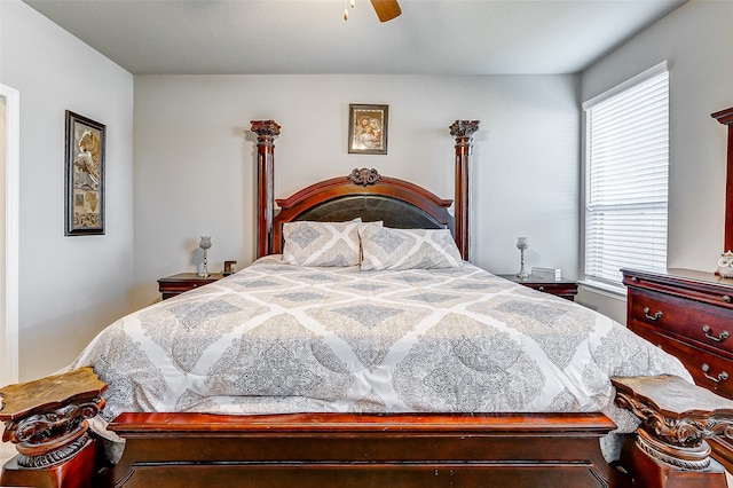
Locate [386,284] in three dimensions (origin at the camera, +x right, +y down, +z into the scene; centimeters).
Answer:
(11, 23, 208)

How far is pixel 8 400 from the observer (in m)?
1.09

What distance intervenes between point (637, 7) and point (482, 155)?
4.92 ft

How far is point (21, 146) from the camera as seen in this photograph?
2.42m

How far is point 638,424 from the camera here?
1247 millimetres

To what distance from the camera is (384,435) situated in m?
1.21

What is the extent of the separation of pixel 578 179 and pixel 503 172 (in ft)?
2.38

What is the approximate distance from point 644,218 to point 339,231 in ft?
7.65

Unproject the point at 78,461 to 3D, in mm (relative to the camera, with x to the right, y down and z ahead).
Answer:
(-878, 661, 1145)

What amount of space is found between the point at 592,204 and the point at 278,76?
124 inches

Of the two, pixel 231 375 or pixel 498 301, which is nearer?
pixel 231 375

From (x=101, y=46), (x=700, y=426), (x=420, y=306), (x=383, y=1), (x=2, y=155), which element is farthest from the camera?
(x=101, y=46)

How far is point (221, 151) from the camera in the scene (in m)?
3.59

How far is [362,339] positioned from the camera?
1.29 metres

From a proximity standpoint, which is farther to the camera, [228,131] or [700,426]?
[228,131]

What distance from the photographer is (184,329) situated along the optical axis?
4.33ft

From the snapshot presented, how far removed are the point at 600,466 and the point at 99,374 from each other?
1701 mm

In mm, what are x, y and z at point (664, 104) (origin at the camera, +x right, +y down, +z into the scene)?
(2085, -973, 2625)

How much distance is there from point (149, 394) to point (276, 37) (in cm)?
259

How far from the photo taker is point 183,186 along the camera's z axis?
3.59 metres

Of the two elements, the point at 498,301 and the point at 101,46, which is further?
the point at 101,46

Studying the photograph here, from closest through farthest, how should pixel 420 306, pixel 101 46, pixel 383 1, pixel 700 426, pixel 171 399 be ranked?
pixel 700 426 < pixel 171 399 < pixel 420 306 < pixel 383 1 < pixel 101 46

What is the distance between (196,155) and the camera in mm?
3588
